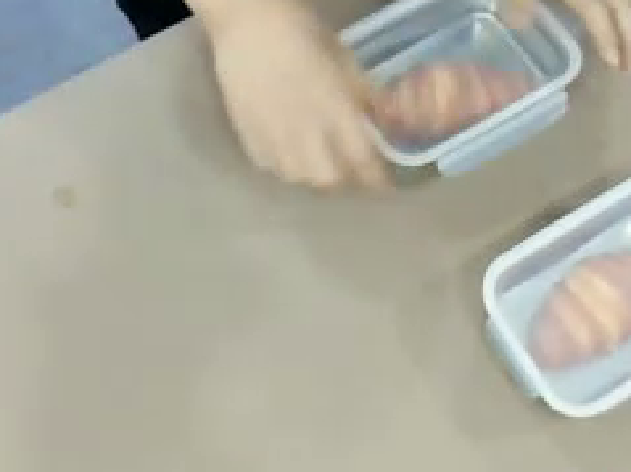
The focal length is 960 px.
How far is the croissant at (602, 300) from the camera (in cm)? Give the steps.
Physical size ≈ 6.7 cm
Edge pixels: (575, 267), (630, 335)
Size in the image = sqrt((630 - 575)^2 + (335 - 267)^2) = 87 px
Distance = focal length * physical size / size in the image = 960 * 6.7 / 87 = 73.9 cm
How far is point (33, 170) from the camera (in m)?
0.80
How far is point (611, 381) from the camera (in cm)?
69.9
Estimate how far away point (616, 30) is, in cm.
69.3
